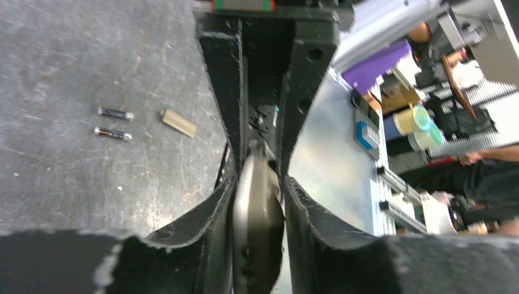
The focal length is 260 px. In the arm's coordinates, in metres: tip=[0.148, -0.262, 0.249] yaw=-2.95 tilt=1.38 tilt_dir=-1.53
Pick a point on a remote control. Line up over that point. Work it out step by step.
Remote control: at (256, 214)
Spot straight below the gripper: (136, 232)
Error right in the picture ≈ -0.023 m (measured in the arm's xy plane; from this camera angle, the point appears right of the landing spot)
Error up in the picture ≈ -0.026 m (measured in the arm's xy plane; from this camera angle, the point appears above the landing spot)
Picture right, in the arm's axes = (cos(yaw), sin(yaw)) = (cos(-2.95), sin(-2.95)) = (-0.982, -0.190)
Picture up, in the arm's axes = (-sin(yaw), cos(yaw)) = (0.190, -0.982)
Move = error right × picture right + error up × picture up = -0.023 × (-0.982, -0.190) + (-0.026) × (0.190, -0.982) = (0.018, 0.030) m
Target = tip + move = (0.148, -0.262) + (0.018, 0.030) = (0.166, -0.232) m
Distance to move = √(0.018² + 0.030²) = 0.035 m
Lined up before the move (within 0.02 m)? 0.035 ≥ 0.02, so no
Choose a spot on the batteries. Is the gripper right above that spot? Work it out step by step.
Batteries: at (114, 113)
Spot straight below the gripper: (136, 232)
Error right in the picture ≈ -0.058 m
Error up in the picture ≈ 0.147 m
Picture right, in the arm's axes = (cos(yaw), sin(yaw)) = (cos(-2.95), sin(-2.95)) = (-0.982, -0.190)
Picture up, in the arm's axes = (-sin(yaw), cos(yaw)) = (0.190, -0.982)
Move = error right × picture right + error up × picture up = -0.058 × (-0.982, -0.190) + 0.147 × (0.190, -0.982) = (0.085, -0.133) m
Target = tip + move = (0.148, -0.262) + (0.085, -0.133) = (0.233, -0.395) m
Distance to move = √(0.085² + (-0.133)²) = 0.158 m
Lined up (within 0.02 m)? 0.158 ≥ 0.02, so no
